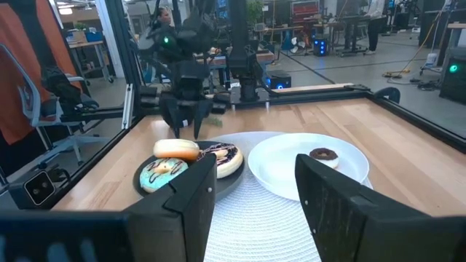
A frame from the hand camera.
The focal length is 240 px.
right of the claw: the white plate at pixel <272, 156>? Return JSON.

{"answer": true}

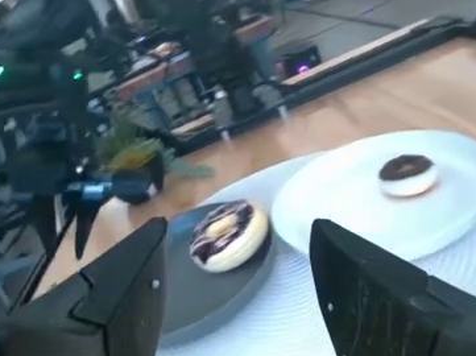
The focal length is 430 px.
right of the claw: the white plate at pixel <413, 226>? Return JSON.

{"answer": true}

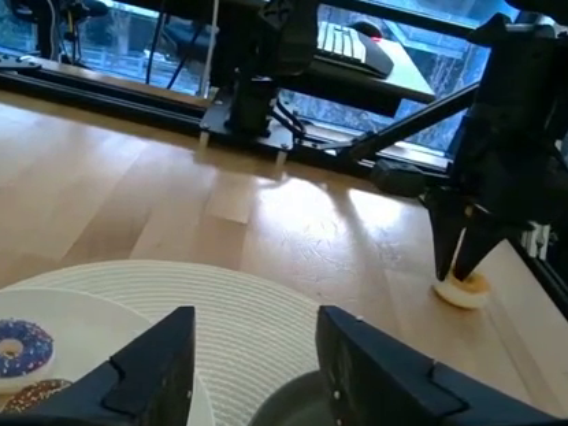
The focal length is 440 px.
right of the claw: the tiny purple donut at pixel <6, 351>? Return JSON.

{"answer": false}

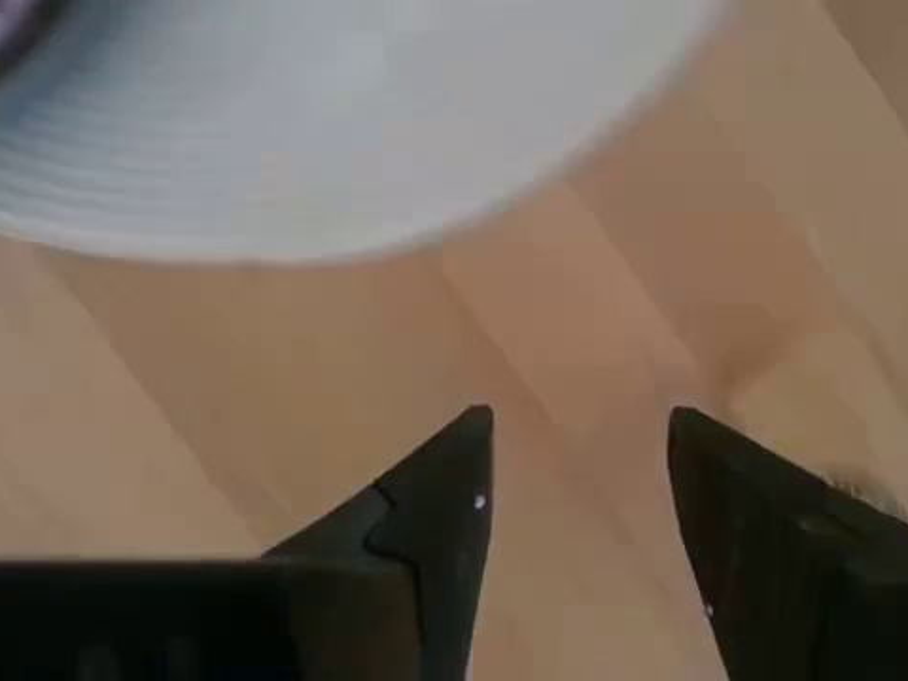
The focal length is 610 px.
right of the claw: the white plate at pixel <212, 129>? Return JSON.

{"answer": false}

